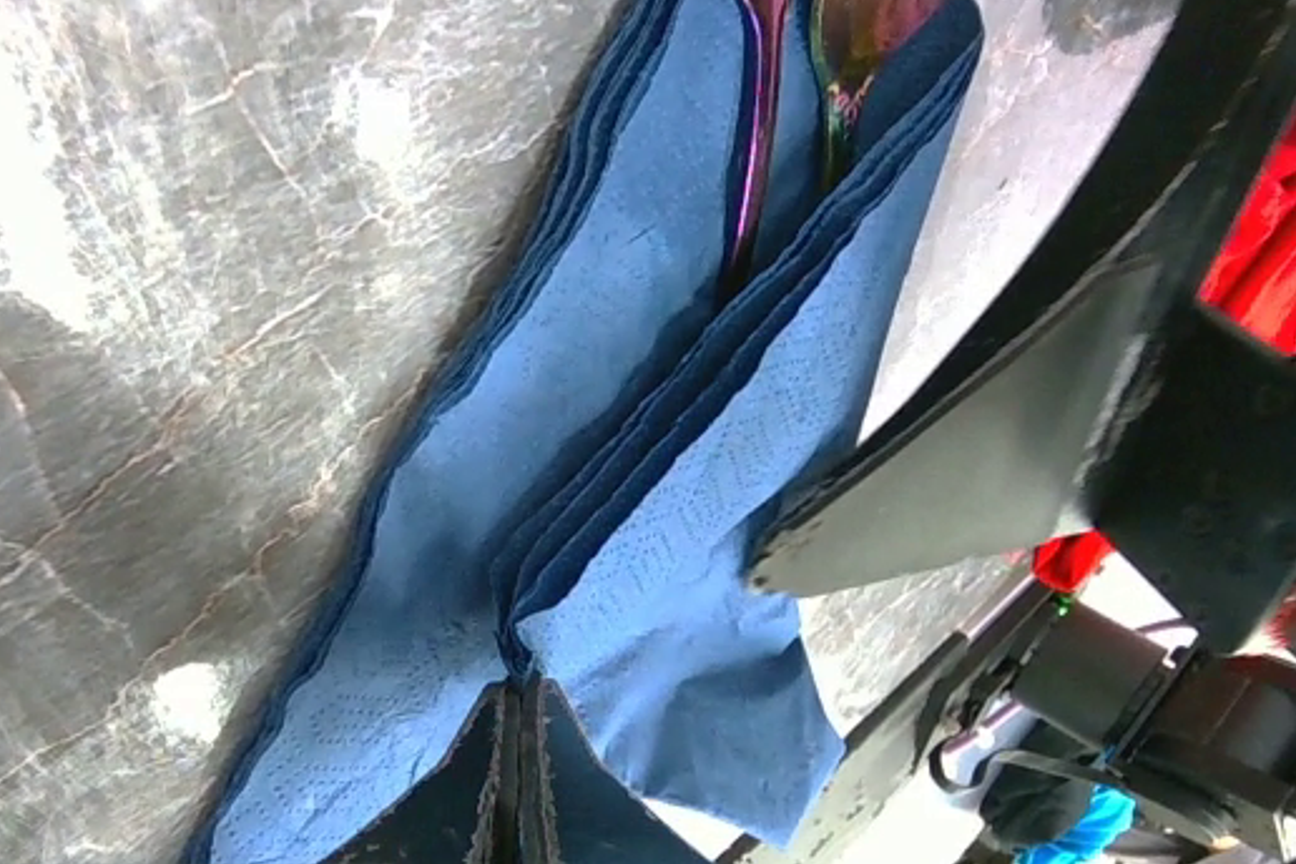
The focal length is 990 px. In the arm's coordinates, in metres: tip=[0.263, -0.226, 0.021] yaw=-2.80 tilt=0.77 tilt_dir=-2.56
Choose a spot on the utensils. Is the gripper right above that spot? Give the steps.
Utensils: pixel (850, 59)
Going straight down, the gripper lands at: (469, 663)
Offset right in the image: about 0.077 m
Offset up in the image: about 0.076 m
Image right, in the arm's axes = (cos(yaw), sin(yaw)) = (cos(-2.80), sin(-2.80)) = (-0.942, -0.335)
Image up, in the arm's axes = (-sin(yaw), cos(yaw)) = (0.335, -0.942)
Move = offset right * image right + offset up * image up = 0.077 * (-0.942, -0.335) + 0.076 * (0.335, -0.942) = (-0.047, -0.097) m
Goal = tip + move = (0.263, -0.226) + (-0.047, -0.097) = (0.216, -0.323) m
Length of the move = sqrt((-0.047)^2 + (-0.097)^2) = 0.108 m
Lined up (within 0.02 m)? 0.108 >= 0.02, so no
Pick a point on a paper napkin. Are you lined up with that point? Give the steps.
Paper napkin: pixel (631, 455)
Going straight down, the gripper lands at: (469, 663)
Offset right in the image: about 0.028 m
Offset up in the image: about 0.029 m
Image right, in the arm's axes = (cos(yaw), sin(yaw)) = (cos(-2.80), sin(-2.80)) = (-0.942, -0.335)
Image up, in the arm's axes = (-sin(yaw), cos(yaw)) = (0.335, -0.942)
Move = offset right * image right + offset up * image up = 0.028 * (-0.942, -0.335) + 0.029 * (0.335, -0.942) = (-0.017, -0.037) m
Goal = tip + move = (0.263, -0.226) + (-0.017, -0.037) = (0.246, -0.263) m
Length of the move = sqrt((-0.017)^2 + (-0.037)^2) = 0.041 m
Lined up (within 0.02 m)? 0.041 >= 0.02, so no
